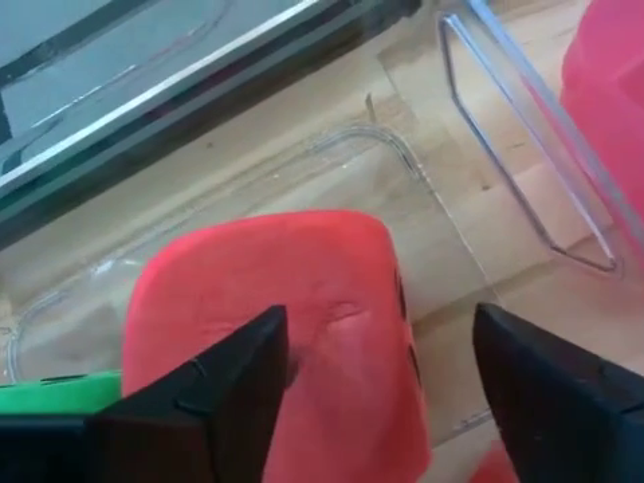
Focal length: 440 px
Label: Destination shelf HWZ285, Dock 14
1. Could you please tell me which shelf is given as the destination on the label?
HWZ285
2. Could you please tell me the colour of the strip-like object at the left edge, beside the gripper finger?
It is bright green.
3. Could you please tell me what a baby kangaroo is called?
A joey
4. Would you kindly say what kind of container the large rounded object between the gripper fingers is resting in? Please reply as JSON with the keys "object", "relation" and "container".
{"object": "large rounded object", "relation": "in", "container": "clear plastic tray"}
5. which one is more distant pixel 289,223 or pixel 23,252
That would be pixel 23,252.
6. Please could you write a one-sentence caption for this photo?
A robot gripper's dark fingers hover over a soft-looking item with rounded corners on a work surface.
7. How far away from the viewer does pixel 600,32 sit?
The camera is 0.188 m from pixel 600,32.
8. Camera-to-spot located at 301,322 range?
Somewhere near 0.115 m.
